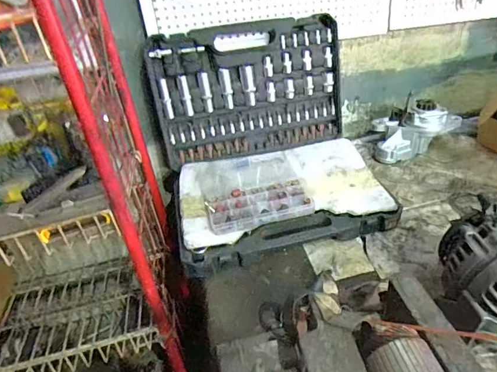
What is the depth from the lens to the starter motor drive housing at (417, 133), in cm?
90.5
